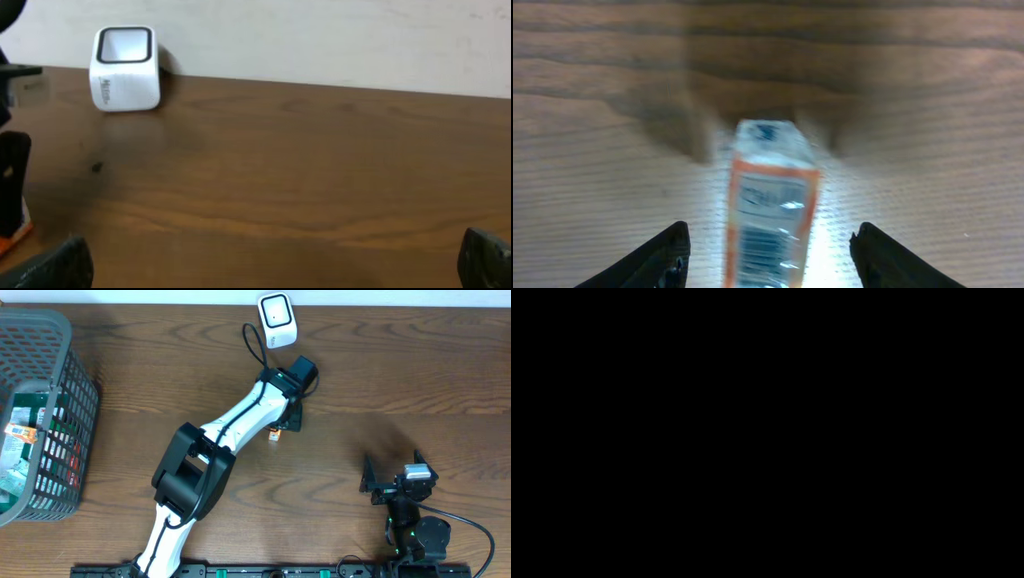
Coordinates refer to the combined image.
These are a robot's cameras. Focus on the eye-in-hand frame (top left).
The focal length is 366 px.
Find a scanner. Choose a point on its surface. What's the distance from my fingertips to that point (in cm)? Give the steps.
Where the fingertips would meet: pixel (267, 265), depth ~ 9.5 cm
Scanner: pixel (127, 69), depth ~ 47.6 cm
Ahead = object depth - fingertip depth = 47.6 - 9.5 = 38.1 cm
Right of the fingertips ~ -18.4 cm
Down from the fingertips ~ -11.6 cm
Distance = sqrt(ahead**2 + right**2 + down**2) = sqrt(38.1**2 + (-18.4)**2 + (-11.6)**2) = 43.9 cm
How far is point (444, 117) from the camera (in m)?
0.529
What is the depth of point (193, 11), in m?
0.567
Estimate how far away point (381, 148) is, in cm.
44.8
